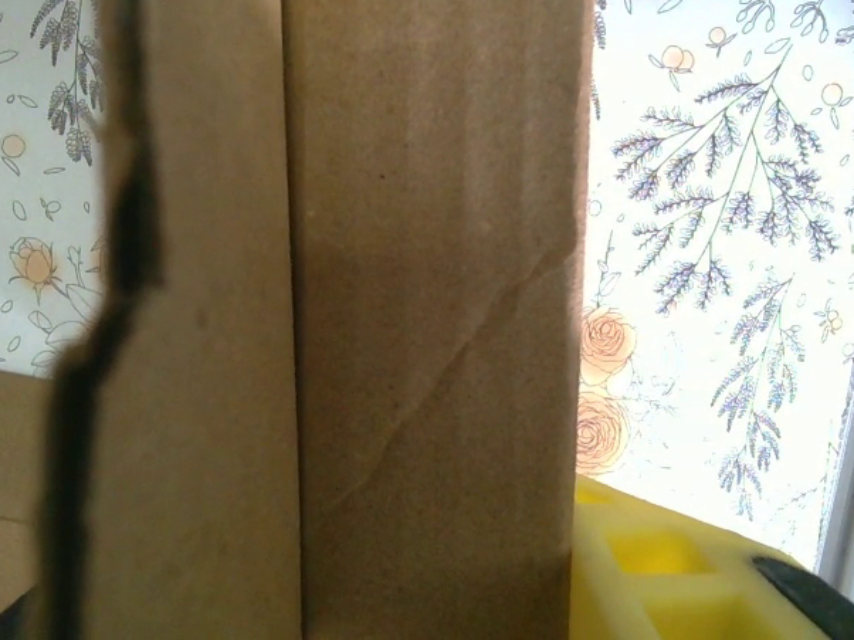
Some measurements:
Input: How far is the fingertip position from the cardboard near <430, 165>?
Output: The cardboard near <430, 165> sits 5.9 centimetres from the gripper's fingertips.
